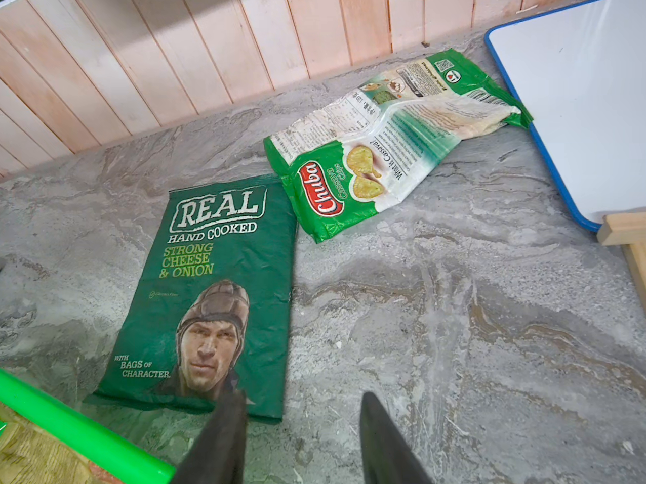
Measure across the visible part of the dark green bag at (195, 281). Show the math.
Real size: about 25.4 cm
Edge pixels: (184, 408), (205, 185)
Apparent size = sqrt((205 - 184)^2 + (408 - 185)^2) = 224 px
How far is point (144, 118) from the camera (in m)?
0.621
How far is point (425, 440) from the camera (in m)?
0.251
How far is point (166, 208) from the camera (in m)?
0.471
